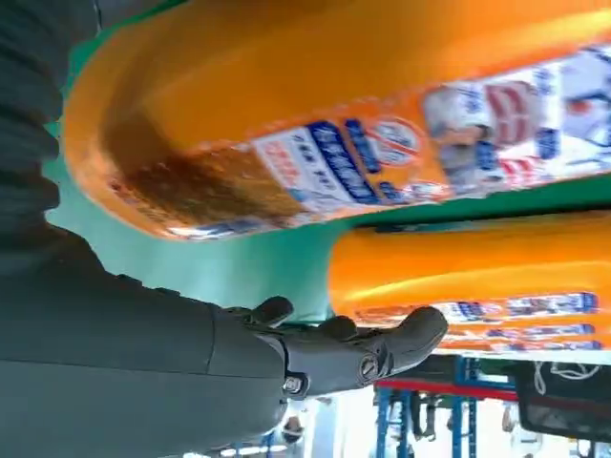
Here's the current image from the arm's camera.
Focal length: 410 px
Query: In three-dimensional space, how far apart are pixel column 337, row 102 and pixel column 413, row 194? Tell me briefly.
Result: Roughly 37 mm in a straight line.
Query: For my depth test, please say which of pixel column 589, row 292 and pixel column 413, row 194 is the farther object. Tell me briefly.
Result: Pixel column 589, row 292.
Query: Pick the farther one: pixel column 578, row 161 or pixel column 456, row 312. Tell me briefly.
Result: Probably pixel column 456, row 312.
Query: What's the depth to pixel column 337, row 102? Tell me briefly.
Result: 103 mm or so.
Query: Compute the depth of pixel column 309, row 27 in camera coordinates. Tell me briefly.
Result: Estimated at 100 mm.
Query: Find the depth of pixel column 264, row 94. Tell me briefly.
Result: 110 mm or so.
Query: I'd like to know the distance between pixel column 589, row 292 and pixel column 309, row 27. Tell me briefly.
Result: Around 226 mm, point to point.
